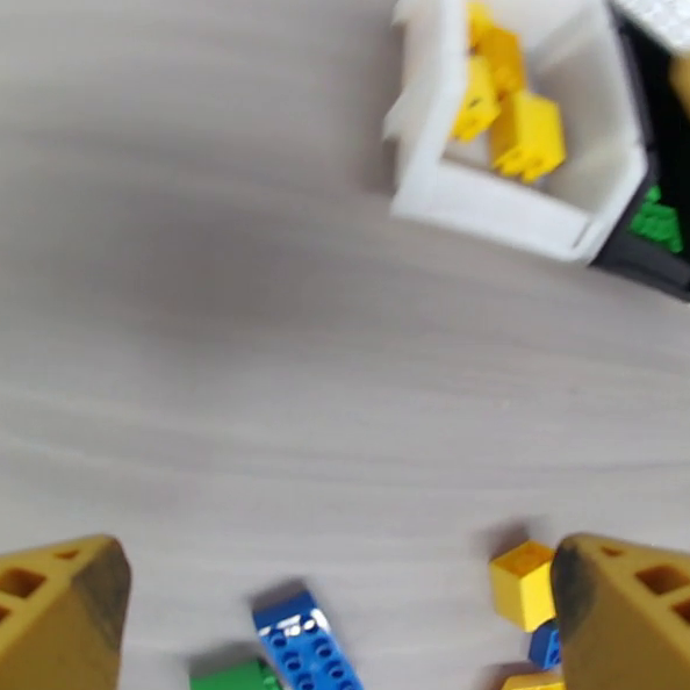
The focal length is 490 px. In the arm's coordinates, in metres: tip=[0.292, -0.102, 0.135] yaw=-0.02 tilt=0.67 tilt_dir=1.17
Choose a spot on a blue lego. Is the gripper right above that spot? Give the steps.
Blue lego: pixel (293, 629)
Spot straight below the gripper: (249, 480)
Offset right in the picture ≈ 0.015 m
Offset up in the picture ≈ -0.070 m
Picture right, in the arm's axes = (cos(yaw), sin(yaw)) = (cos(-0.02), sin(-0.02)) = (1.000, -0.020)
Picture up, in the arm's axes = (-sin(yaw), cos(yaw)) = (0.020, 1.000)
Move = offset right · picture right + offset up · picture up = 0.015 · (1.000, -0.020) + (-0.070) · (0.020, 1.000) = (0.014, -0.070) m
New position = tip + move = (0.292, -0.102) + (0.014, -0.070) = (0.306, -0.172) m
Length of the move = √(0.014² + (-0.070)²) = 0.071 m
Lined up (within 0.02 m)? 0.071 ≥ 0.02, so no
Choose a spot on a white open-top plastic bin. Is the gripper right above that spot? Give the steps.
White open-top plastic bin: pixel (561, 216)
Spot straight below the gripper: (249, 480)
Offset right in the picture ≈ 0.144 m
Offset up in the picture ≈ 0.126 m
Picture right, in the arm's axes = (cos(yaw), sin(yaw)) = (cos(-0.02), sin(-0.02)) = (1.000, -0.020)
Picture up, in the arm's axes = (-sin(yaw), cos(yaw)) = (0.020, 1.000)
Move = offset right · picture right + offset up · picture up = 0.144 · (1.000, -0.020) + 0.126 · (0.020, 1.000) = (0.147, 0.123) m
New position = tip + move = (0.292, -0.102) + (0.147, 0.123) = (0.439, 0.021) m
Length of the move = √(0.147² + 0.123²) = 0.192 m
Lined up (within 0.02 m)? 0.192 ≥ 0.02, so no
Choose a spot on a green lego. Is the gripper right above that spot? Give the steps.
Green lego: pixel (244, 685)
Spot straight below the gripper: (249, 480)
Offset right in the picture ≈ -0.009 m
Offset up in the picture ≈ -0.102 m
Picture right, in the arm's axes = (cos(yaw), sin(yaw)) = (cos(-0.02), sin(-0.02)) = (1.000, -0.020)
Picture up, in the arm's axes = (-sin(yaw), cos(yaw)) = (0.020, 1.000)
Move = offset right · picture right + offset up · picture up = -0.009 · (1.000, -0.020) + (-0.102) · (0.020, 1.000) = (-0.011, -0.102) m
New position = tip + move = (0.292, -0.102) + (-0.011, -0.102) = (0.281, -0.204) m
Length of the move = √((-0.011)² + (-0.102)²) = 0.103 m
Lined up (within 0.02 m)? 0.103 ≥ 0.02, so no
